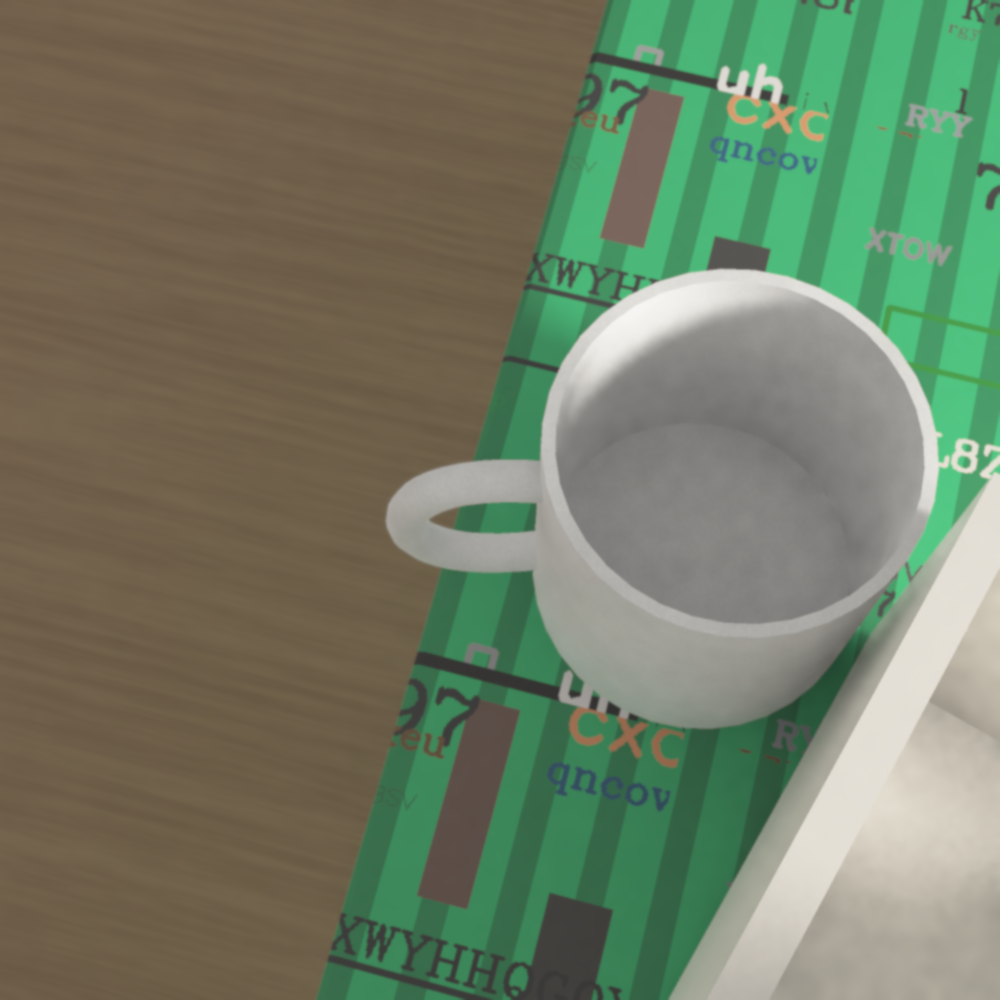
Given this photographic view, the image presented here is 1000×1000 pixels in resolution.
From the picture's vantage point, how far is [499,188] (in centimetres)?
126.1

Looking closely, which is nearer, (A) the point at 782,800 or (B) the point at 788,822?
(B) the point at 788,822

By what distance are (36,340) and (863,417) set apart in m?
0.908

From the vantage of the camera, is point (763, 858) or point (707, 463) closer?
point (763, 858)

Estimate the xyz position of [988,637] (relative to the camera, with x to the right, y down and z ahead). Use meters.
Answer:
(0.111, 0.031, 0.390)

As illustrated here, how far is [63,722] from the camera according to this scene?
1124 mm

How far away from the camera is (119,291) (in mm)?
1232

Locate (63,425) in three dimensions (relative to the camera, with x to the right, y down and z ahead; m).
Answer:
(-0.304, -0.052, 1.196)

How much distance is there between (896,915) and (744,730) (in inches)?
2.34

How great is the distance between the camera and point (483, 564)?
17.24 inches

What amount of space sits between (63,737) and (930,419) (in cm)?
84.8

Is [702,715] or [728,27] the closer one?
[702,715]

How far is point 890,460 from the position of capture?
1.342 feet

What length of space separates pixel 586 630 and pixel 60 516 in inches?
32.54

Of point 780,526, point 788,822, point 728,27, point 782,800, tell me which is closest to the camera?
point 788,822

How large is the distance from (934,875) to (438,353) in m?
0.823

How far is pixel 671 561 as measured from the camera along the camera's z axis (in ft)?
1.510

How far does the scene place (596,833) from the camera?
43.9 centimetres

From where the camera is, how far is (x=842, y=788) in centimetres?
32.2

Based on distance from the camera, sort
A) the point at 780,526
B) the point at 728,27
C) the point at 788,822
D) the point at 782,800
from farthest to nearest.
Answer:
1. the point at 728,27
2. the point at 780,526
3. the point at 782,800
4. the point at 788,822

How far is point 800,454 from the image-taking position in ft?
1.523

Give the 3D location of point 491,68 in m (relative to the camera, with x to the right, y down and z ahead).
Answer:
(-0.006, -0.326, 1.297)

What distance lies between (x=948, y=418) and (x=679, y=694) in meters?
0.124
